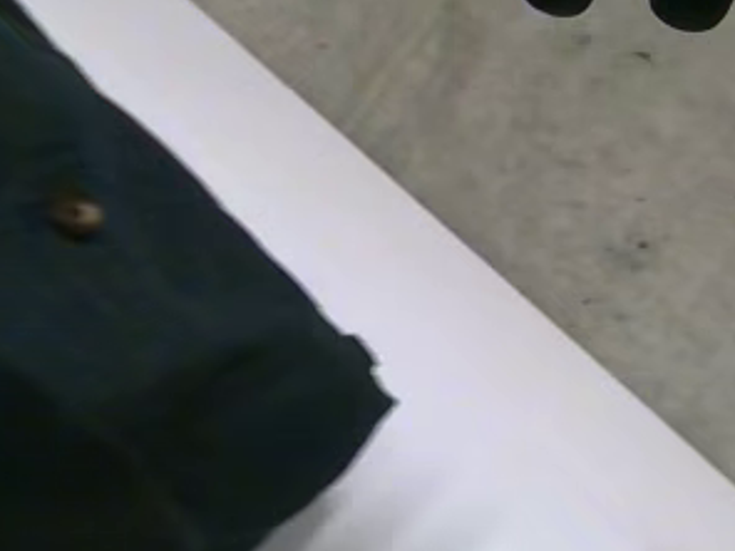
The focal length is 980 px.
| the spot at pixel (289, 115) distance from lens | 68.2 cm. |
| the spot at pixel (423, 544)-the spot at pixel (490, 331) closer to camera | The spot at pixel (423, 544). |
| the spot at pixel (651, 447) observed depth | 58.6 cm. |
| spatial distance the spot at pixel (289, 115) to the spot at pixel (510, 45) | 15.5 cm. |
| the spot at pixel (696, 336) range from camera | 62.8 cm. |
| the spot at pixel (554, 202) ↔ the spot at pixel (651, 447) distance | 17.5 cm. |
| camera range to the spot at pixel (510, 45) | 65.3 cm. |
